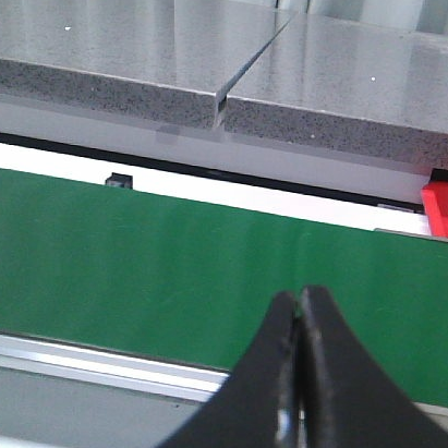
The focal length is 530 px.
Determine whether the grey speckled stone ledge at (421, 125) is within 92 centimetres of the end-effector fingertips. Answer yes or no.
Answer: Yes
